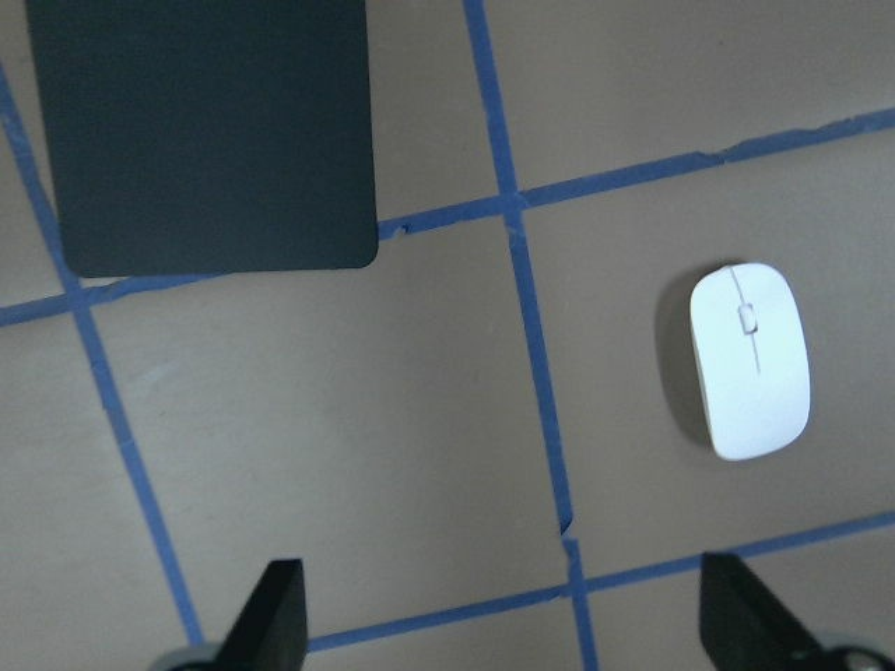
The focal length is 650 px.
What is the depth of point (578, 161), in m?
0.344
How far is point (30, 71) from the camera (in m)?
0.321
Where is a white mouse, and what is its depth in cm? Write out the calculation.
Location: (744, 313)
Endpoints: (699, 368), (806, 350)
Size in the image = sqrt((806 - 699)^2 + (368 - 350)^2) = 109 px
Actual size: about 5.9 cm
Distance from the camera = focal length * actual size / size in the image = 650 * 5.9 / 109 = 35.2 cm
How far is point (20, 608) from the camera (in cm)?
39.4
